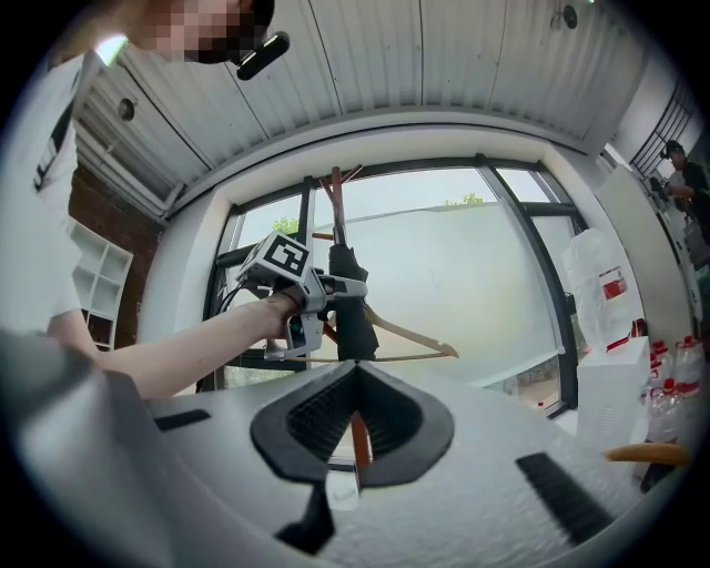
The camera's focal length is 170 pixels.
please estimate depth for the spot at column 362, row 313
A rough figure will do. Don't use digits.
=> two hundred ninety-nine millimetres
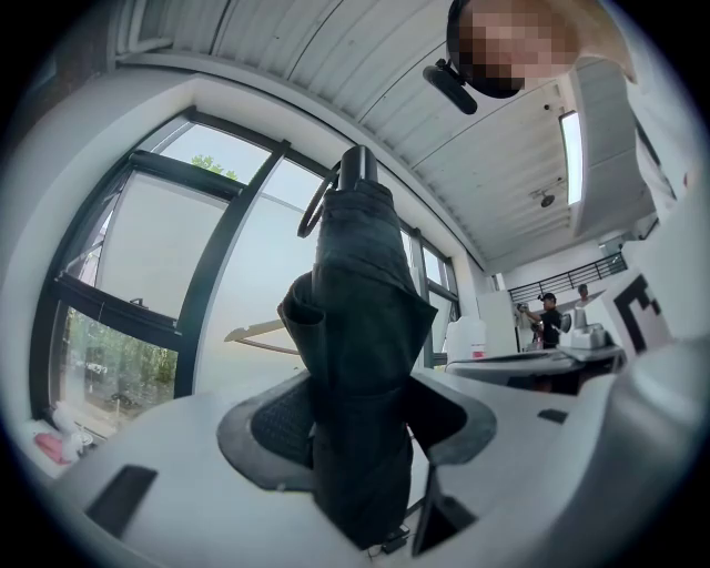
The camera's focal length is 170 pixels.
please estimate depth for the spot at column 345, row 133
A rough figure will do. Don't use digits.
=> one thousand ninety-one millimetres
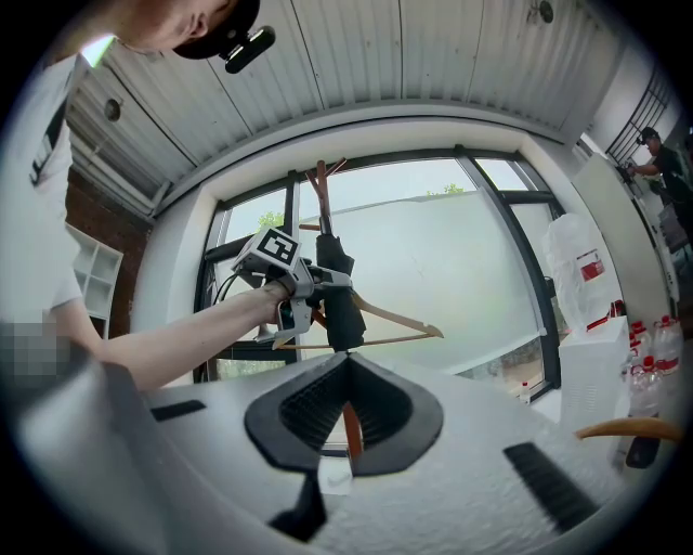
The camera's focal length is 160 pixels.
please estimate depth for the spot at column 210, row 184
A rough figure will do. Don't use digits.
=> one thousand two hundred forty-seven millimetres
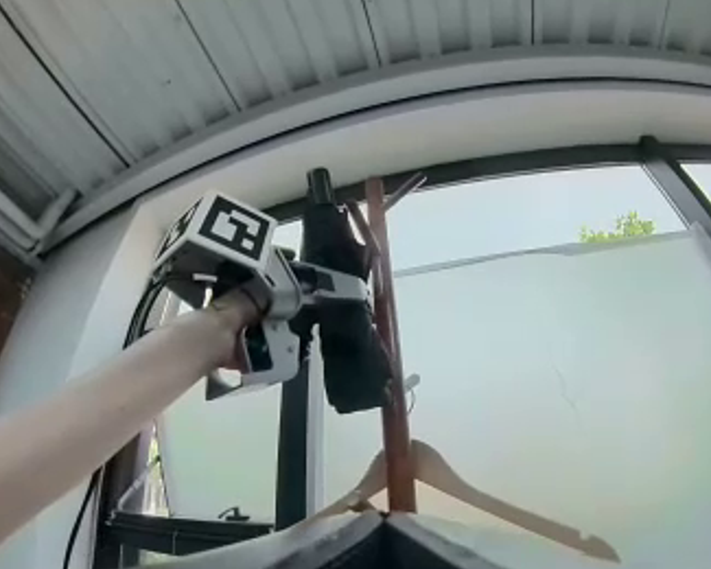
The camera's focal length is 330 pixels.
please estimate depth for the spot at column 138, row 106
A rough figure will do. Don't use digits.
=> one thousand five hundred fifty-five millimetres
